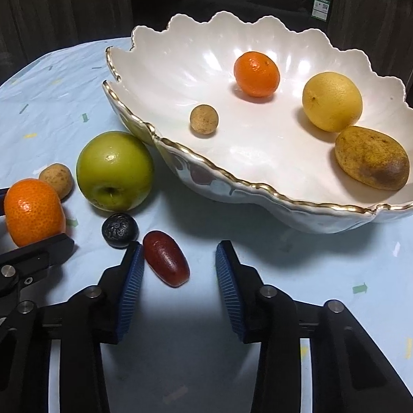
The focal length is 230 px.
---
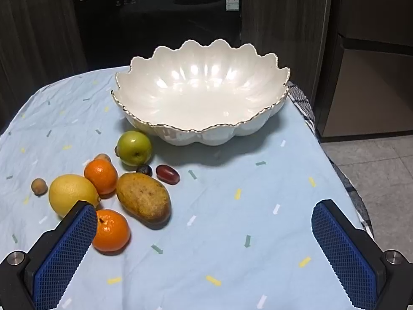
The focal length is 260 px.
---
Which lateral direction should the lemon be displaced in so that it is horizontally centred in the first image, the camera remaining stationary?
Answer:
left
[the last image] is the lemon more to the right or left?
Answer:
left
